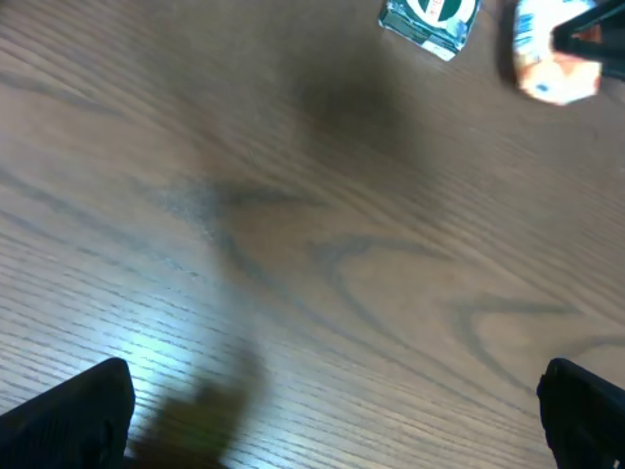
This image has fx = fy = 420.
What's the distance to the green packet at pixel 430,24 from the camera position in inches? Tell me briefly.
That's 11.3 inches.
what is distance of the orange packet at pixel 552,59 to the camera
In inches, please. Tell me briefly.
10.9 inches, roughly.
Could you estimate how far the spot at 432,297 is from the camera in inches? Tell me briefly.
Close to 11.9 inches.
